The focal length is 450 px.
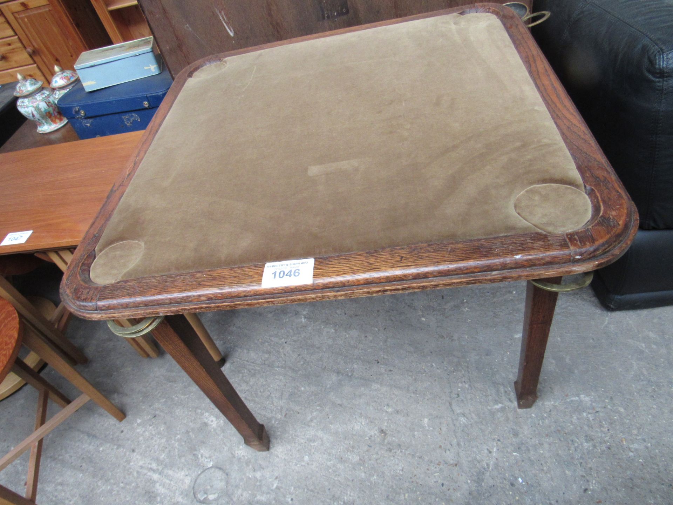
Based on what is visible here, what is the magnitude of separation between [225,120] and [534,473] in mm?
1196

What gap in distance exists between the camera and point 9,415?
164 centimetres

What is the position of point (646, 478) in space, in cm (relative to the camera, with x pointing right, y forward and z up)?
(77, 112, -56)

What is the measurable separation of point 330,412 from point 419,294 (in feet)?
1.82

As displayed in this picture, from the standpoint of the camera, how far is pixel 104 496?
1.35 meters

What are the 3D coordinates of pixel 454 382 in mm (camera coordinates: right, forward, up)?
(366, 1407, -403)

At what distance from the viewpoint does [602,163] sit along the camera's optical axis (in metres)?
0.76

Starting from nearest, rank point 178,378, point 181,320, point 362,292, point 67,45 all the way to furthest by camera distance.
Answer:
point 362,292 → point 181,320 → point 178,378 → point 67,45

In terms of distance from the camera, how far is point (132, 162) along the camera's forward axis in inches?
40.7

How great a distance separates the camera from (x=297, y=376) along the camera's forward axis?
1.53 meters

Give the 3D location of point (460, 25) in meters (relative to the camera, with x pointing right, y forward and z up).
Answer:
(0.34, 1.23, 0.62)

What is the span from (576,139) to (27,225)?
4.80ft

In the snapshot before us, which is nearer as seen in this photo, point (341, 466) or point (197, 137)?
point (197, 137)

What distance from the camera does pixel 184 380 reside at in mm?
1603

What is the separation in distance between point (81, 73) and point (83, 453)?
1.53 meters

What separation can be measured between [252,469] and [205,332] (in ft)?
1.47

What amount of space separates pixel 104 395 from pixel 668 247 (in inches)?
70.8

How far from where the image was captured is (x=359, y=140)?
0.92 m

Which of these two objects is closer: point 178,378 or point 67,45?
point 178,378

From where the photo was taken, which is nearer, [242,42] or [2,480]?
[2,480]

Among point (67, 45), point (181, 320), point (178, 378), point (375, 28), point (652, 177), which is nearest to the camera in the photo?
point (181, 320)

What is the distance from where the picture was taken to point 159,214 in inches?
34.2

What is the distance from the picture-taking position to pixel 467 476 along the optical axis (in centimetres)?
121
